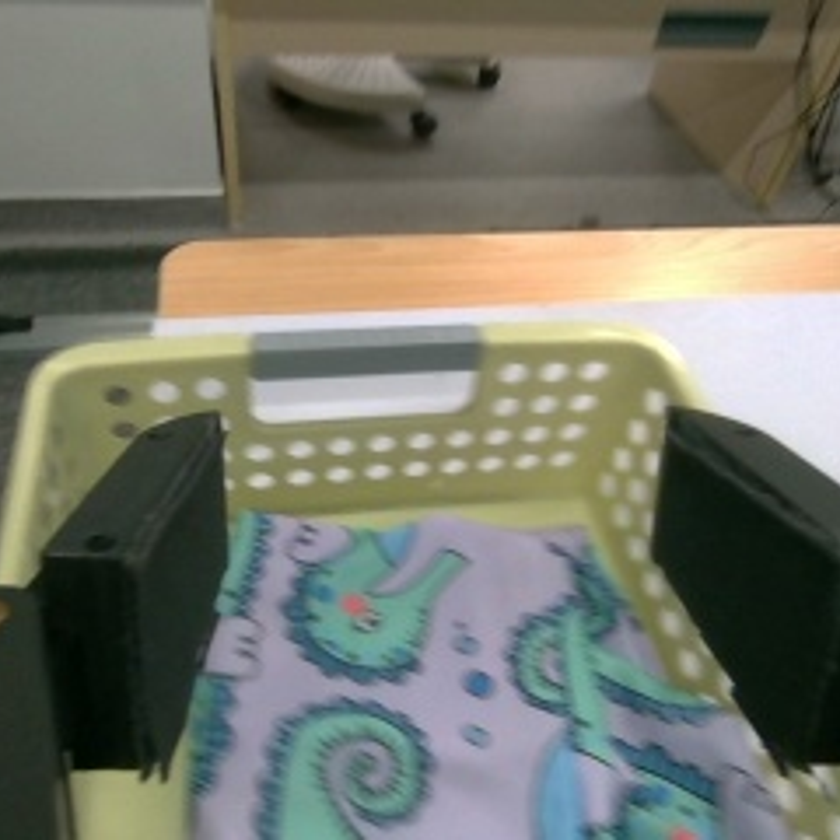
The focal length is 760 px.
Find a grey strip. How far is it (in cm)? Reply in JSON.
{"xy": [330, 355], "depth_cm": 25.3}
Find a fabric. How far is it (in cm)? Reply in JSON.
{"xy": [432, 698], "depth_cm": 22.6}
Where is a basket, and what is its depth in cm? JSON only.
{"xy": [519, 446], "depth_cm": 29.4}
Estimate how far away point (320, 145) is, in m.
1.714
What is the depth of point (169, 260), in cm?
44.5
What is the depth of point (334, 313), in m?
0.422
